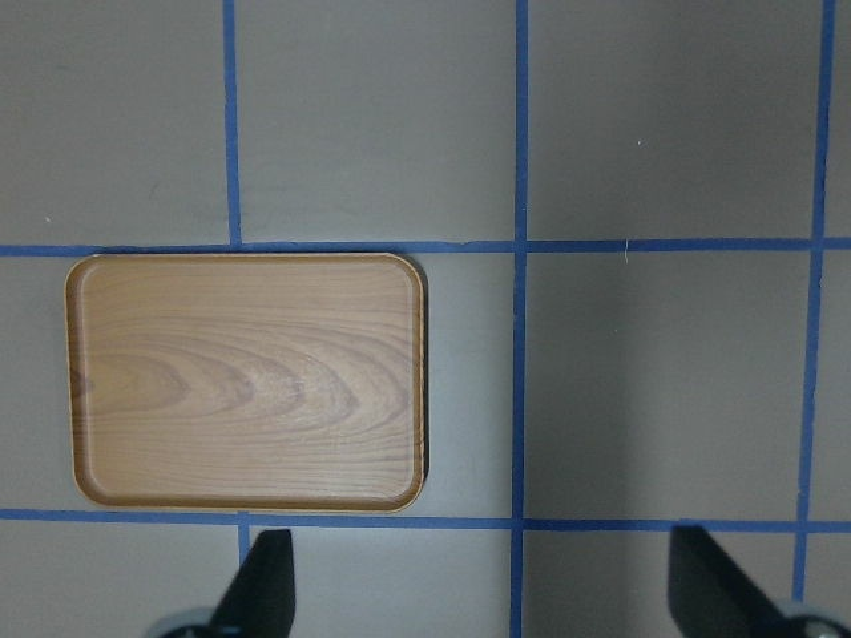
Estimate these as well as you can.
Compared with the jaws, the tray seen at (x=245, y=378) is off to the left.
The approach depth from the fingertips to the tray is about 37 cm.
